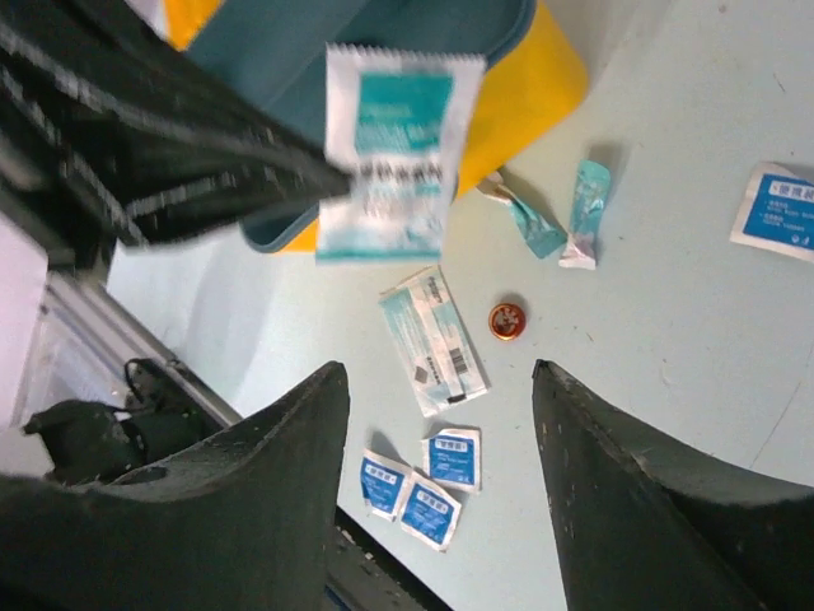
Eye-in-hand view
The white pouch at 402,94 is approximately 2 in in width.
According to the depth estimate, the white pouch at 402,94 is 8 in from the camera.
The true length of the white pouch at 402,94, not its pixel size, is 3 in.
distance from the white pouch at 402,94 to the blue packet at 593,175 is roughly 7 in
